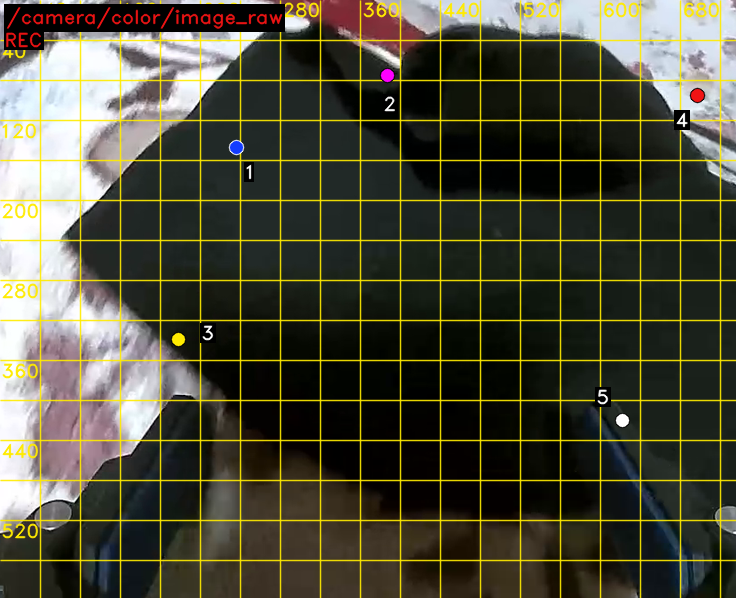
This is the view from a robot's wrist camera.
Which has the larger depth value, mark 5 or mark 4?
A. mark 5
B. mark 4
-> B
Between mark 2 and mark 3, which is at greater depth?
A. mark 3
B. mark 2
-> B
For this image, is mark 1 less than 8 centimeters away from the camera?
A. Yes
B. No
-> B
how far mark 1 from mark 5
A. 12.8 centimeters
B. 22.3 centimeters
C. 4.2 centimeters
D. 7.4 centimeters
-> A
